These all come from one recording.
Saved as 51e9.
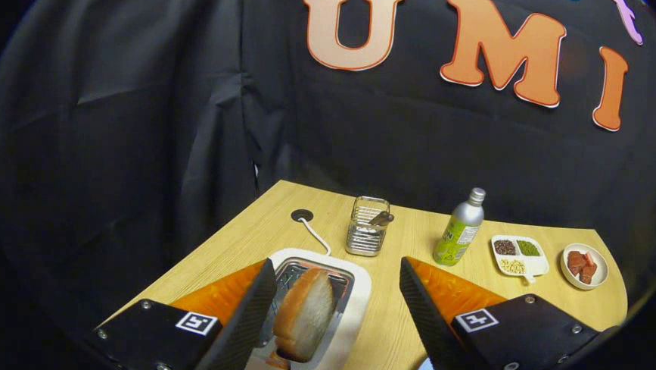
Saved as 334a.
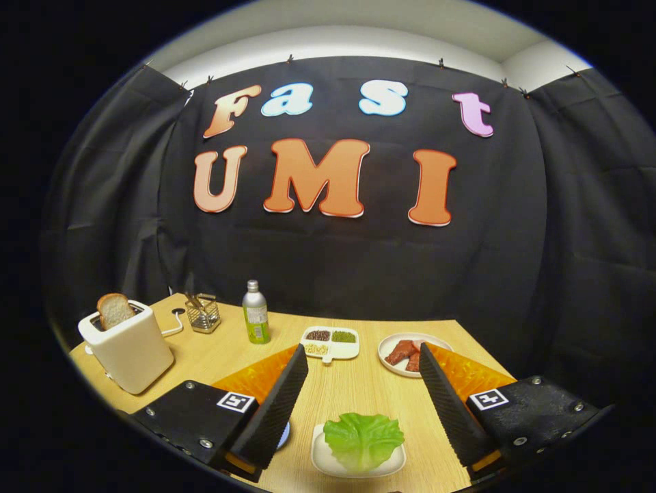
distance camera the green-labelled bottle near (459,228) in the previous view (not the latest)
0.399 meters.
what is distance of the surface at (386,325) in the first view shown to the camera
0.324 meters.
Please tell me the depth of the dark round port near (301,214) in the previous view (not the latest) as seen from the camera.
0.584 meters.
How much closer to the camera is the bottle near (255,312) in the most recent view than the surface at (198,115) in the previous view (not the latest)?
0.142 meters.
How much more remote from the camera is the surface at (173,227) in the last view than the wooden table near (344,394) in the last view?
0.576 meters.
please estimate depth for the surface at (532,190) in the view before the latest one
0.558 meters.
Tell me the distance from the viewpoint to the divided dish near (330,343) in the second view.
0.542 meters.
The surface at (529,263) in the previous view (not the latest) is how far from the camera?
0.398 meters.
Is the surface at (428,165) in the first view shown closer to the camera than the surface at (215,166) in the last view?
Yes.
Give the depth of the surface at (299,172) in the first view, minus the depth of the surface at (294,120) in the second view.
0.214 meters.
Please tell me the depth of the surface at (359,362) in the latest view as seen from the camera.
0.474 meters.
